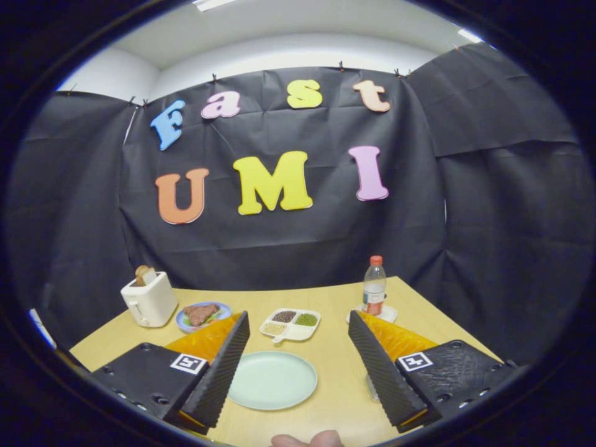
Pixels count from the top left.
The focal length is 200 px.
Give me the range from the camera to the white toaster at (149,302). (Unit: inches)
17.5
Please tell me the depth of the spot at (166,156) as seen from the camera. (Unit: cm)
88.1
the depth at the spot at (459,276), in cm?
77.8
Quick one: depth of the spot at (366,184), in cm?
94.7
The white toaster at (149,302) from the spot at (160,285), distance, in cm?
10.2
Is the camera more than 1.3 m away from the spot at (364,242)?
no
